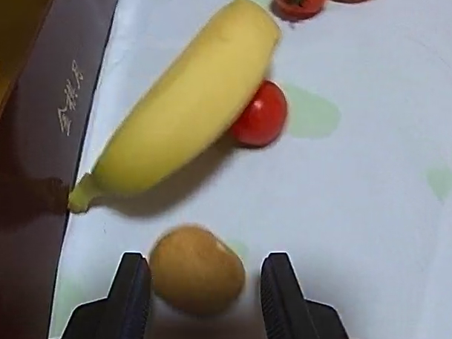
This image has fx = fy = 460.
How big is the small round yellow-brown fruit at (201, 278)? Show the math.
Actual size ≈ 3.0 cm
Opposite edges: (157, 240), (231, 304)
Apparent size = √((231 - 157)² + (304 - 240)²) = 98 px
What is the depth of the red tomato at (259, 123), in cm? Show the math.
Actual size ≈ 2.5 cm
Opposite edges: (244, 145), (282, 91)
Apparent size = √((282 - 244)² + (145 - 91)²) = 66 px
Depth = focal length × actual size / apparent size = 460 × 2.5 / 66 = 17.4 cm
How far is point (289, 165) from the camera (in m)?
0.170
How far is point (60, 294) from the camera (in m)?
0.155
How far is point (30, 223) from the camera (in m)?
0.148
